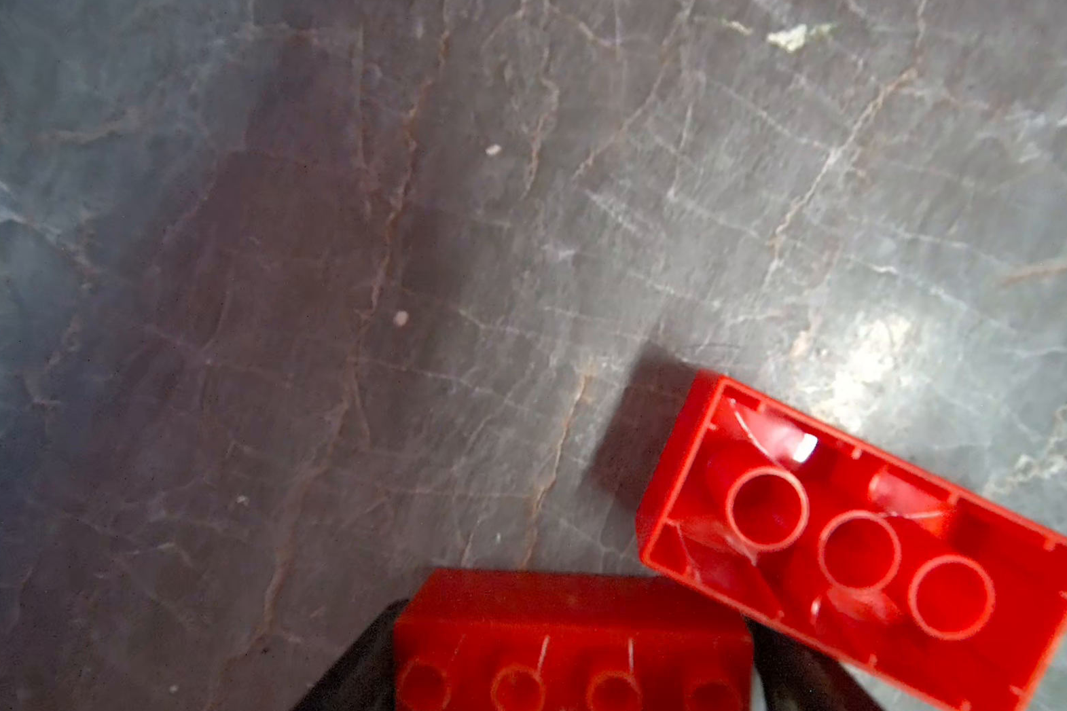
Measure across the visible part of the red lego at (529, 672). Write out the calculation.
Real size ≈ 6.2 cm
Edge pixels: (393, 672), (752, 672)
Size in pixels = 752 − 393 = 359 px
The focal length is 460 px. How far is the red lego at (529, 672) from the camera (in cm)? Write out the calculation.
Depth = focal length × real size ÷ size in pixels = 460 × 6.2 ÷ 359 = 7.9 cm
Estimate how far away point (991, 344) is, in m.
0.091
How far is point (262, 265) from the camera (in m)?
0.100
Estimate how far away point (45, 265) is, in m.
0.104
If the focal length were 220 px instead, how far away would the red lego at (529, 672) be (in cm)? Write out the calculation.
Depth = focal length × real size ÷ size in pixels = 220 × 6.2 ÷ 359 = 3.8 cm
